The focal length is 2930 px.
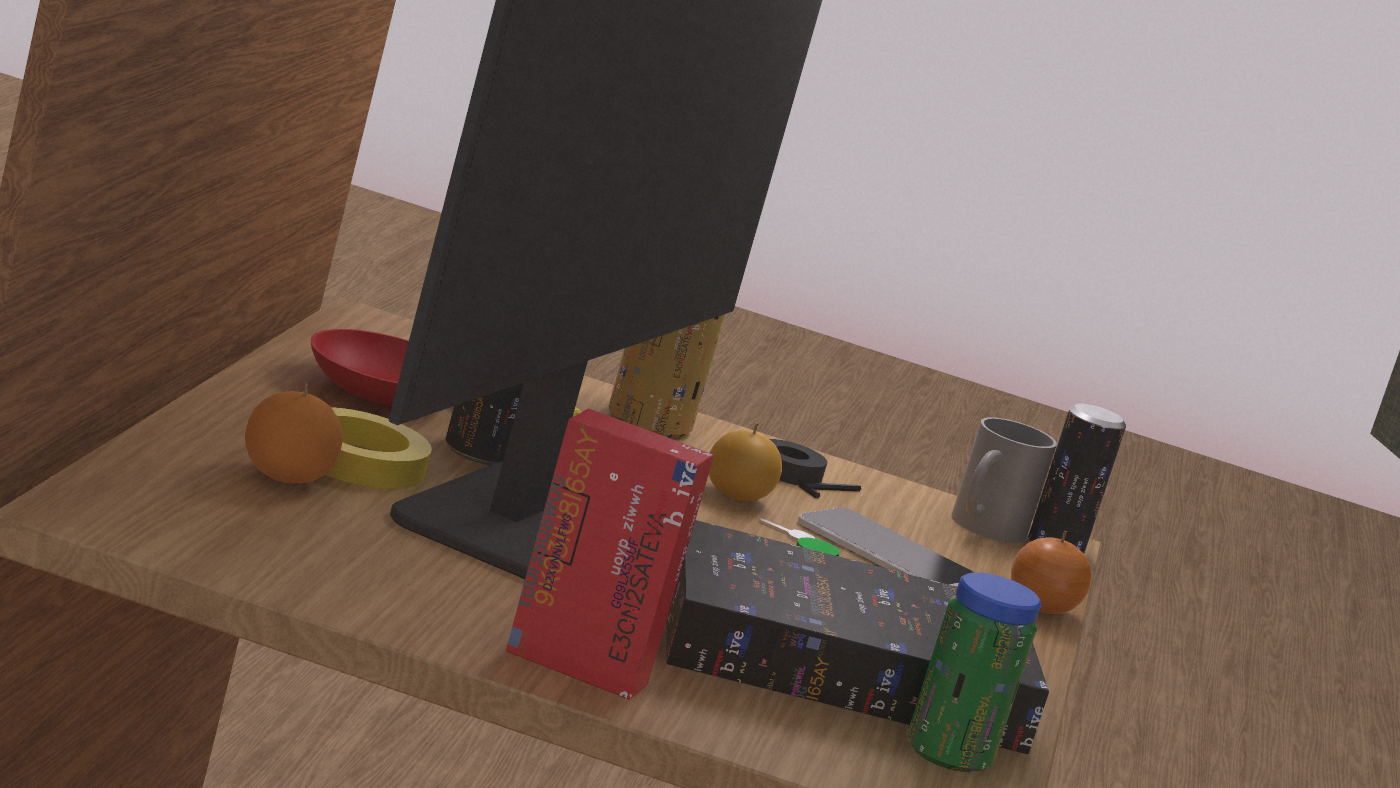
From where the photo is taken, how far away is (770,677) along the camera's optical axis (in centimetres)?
213.7

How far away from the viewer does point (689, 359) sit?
2637 millimetres

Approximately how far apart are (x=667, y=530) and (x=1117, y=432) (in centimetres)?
71.6

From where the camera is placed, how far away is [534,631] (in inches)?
81.20

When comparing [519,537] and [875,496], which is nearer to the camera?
[519,537]

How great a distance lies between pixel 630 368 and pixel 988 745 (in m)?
0.684

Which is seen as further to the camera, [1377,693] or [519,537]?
[1377,693]

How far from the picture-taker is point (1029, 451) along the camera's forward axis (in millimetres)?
2618

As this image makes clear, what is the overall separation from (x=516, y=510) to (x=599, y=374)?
3.891 metres

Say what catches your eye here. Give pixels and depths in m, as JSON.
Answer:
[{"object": "can", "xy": [1078, 475], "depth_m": 2.617}, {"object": "phone", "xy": [881, 545], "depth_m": 2.509}]

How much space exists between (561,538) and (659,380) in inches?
24.01

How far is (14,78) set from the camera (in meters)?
7.279

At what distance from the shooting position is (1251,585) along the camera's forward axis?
6021mm

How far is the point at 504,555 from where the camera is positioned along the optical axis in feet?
7.311

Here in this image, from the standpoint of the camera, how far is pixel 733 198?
2.465 metres

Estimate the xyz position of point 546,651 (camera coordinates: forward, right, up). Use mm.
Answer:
(2063, -108, -182)

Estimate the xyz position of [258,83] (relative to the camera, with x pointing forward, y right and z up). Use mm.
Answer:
(2415, -364, 256)

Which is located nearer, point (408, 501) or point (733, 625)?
point (733, 625)
